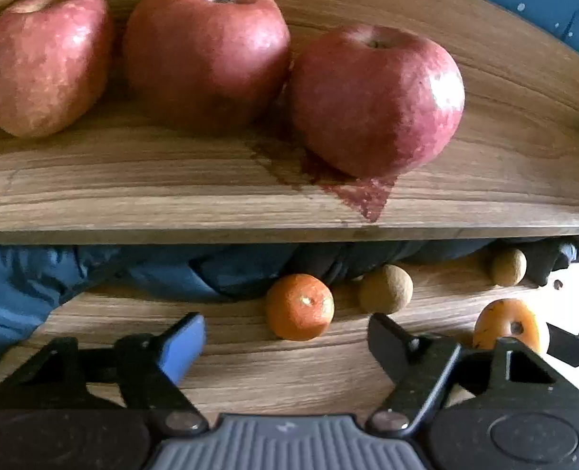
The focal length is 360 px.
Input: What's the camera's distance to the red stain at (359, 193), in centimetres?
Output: 14.0
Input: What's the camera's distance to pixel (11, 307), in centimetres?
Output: 12.8
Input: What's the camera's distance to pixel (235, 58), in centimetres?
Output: 10.4
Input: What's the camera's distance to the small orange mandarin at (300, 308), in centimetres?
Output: 15.7
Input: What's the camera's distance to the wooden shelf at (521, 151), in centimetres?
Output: 18.7
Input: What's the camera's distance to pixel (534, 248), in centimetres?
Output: 21.1
